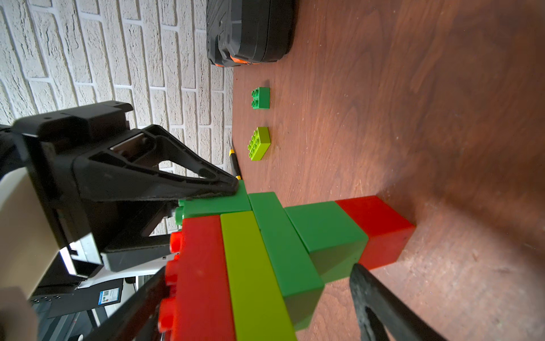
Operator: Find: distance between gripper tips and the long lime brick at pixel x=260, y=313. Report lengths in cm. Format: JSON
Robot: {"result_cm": 2.9}
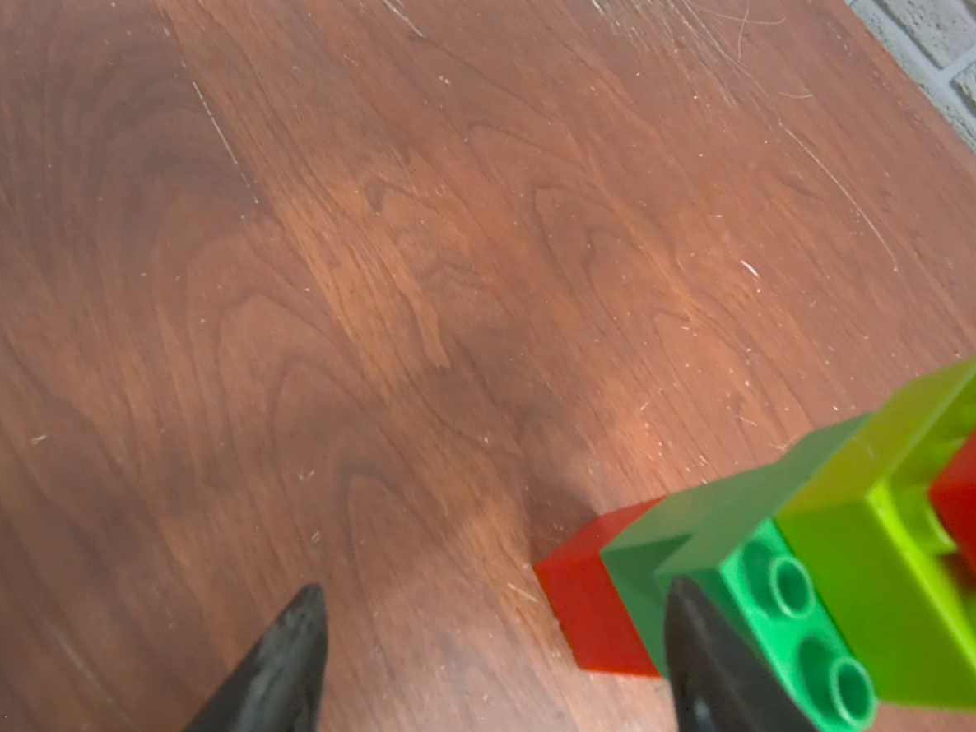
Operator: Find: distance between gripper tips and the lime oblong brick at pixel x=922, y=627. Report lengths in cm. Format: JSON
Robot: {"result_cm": 6.5}
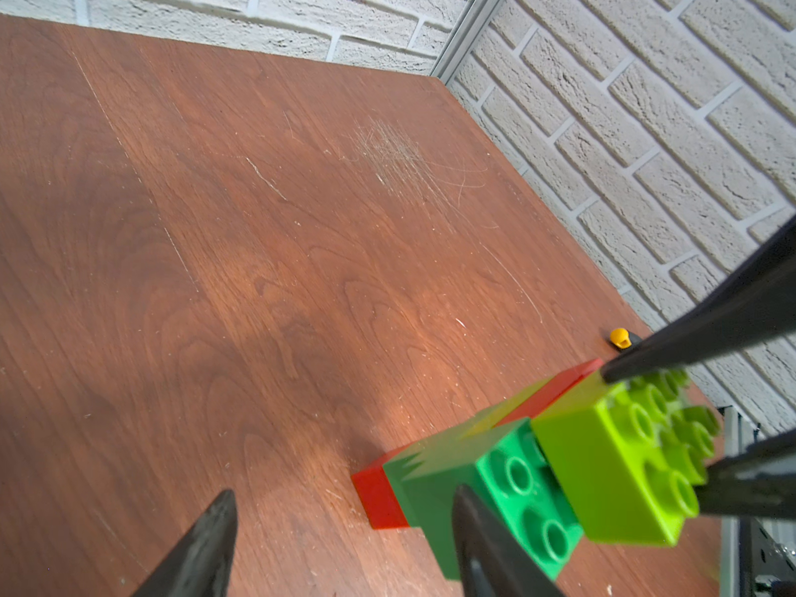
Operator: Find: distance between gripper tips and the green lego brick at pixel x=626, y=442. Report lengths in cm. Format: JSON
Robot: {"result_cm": 7.6}
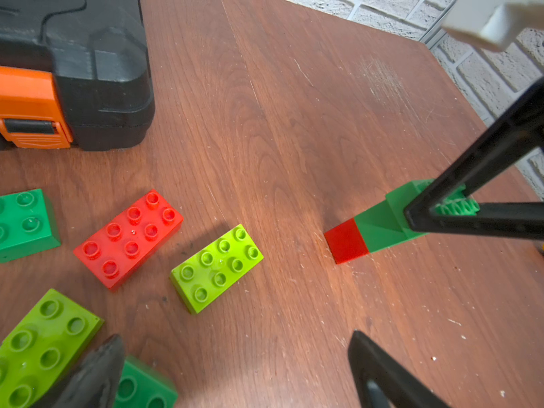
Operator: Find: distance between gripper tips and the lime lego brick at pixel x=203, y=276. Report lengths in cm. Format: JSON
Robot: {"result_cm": 6.8}
